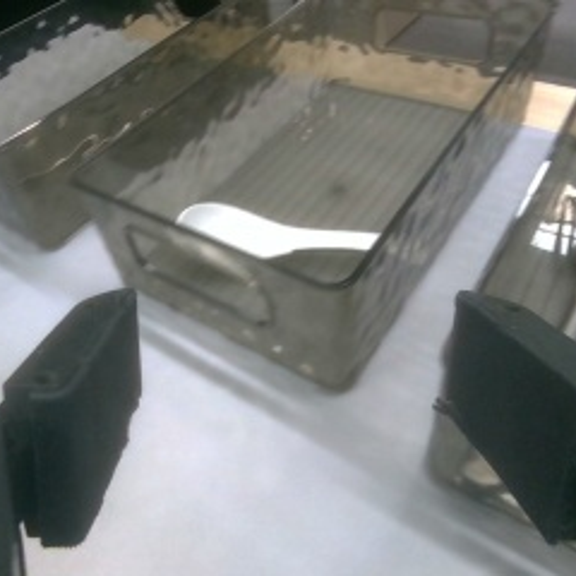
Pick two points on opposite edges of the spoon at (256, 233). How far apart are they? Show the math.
True size ≈ 9.1 cm
Endpoints: (179, 218), (339, 249)
Size in pixels = √((339 - 179)² + (249 - 218)²) = 163 px
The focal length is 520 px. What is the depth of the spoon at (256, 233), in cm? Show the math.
Depth = focal length · true size / size in pixels = 520 · 9.1 / 163 = 29.0 cm
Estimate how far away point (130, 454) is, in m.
0.236
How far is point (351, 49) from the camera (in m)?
0.399
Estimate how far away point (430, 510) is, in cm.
20.2
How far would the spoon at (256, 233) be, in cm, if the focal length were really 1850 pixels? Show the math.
Depth = focal length · true size / size in pixels = 1850 · 9.1 / 163 = 103.3 cm
